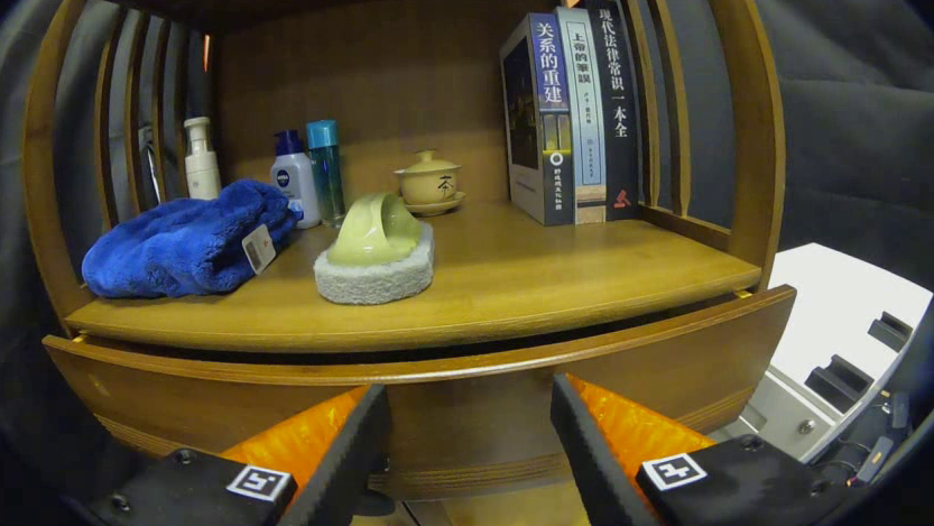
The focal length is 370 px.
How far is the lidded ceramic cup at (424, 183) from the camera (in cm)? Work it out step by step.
Real size ≈ 7.5 cm
Edges: (399, 189), (457, 177)
Size in pixels = √((457 - 399)² + (189 - 177)²) = 59 px
Distance from the camera = focal length × real size / size in pixels = 370 × 7.5 / 59 = 47.0 cm
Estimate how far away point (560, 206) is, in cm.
36.1
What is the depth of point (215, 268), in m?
0.23
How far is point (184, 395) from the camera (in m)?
0.13
